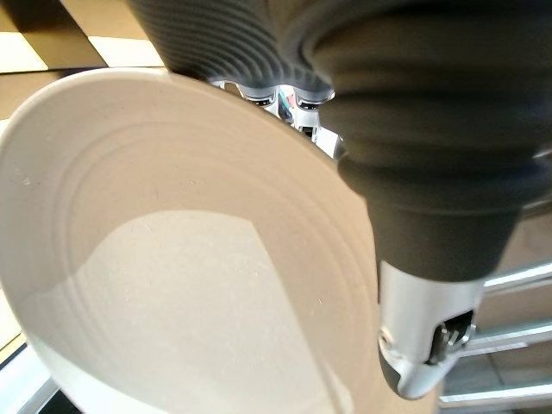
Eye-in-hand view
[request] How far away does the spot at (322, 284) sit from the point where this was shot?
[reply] Roughly 12.8 centimeters.
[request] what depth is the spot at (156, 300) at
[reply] Roughly 17.9 centimeters.
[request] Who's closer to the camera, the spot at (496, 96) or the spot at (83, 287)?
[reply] The spot at (496, 96).
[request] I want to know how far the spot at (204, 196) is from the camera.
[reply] Roughly 13.2 centimeters.
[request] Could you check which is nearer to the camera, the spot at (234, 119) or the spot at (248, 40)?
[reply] The spot at (248, 40).
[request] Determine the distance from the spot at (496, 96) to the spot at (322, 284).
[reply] Roughly 9.9 centimeters.
